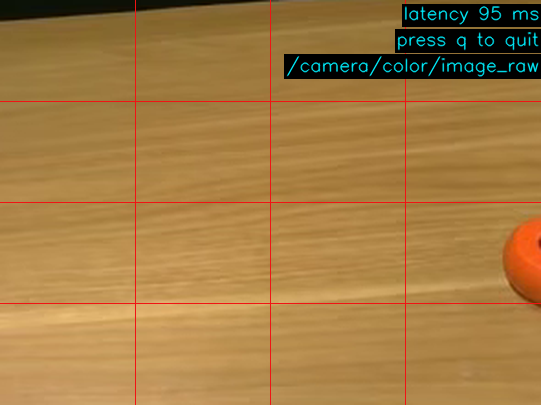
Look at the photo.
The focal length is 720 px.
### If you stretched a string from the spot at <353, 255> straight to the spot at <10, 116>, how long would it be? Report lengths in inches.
about 10.1 inches

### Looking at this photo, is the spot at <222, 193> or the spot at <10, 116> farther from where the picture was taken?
the spot at <10, 116>

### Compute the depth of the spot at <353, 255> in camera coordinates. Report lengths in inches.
about 13.2 inches

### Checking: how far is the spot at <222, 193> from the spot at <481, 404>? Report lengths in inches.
about 6.8 inches

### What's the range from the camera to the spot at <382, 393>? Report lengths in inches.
about 10.8 inches

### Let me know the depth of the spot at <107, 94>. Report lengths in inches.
about 18.8 inches

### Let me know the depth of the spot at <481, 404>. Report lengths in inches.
about 10.5 inches

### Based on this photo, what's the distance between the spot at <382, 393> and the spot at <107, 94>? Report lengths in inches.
about 11.5 inches

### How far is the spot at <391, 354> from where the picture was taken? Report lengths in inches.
about 11.3 inches

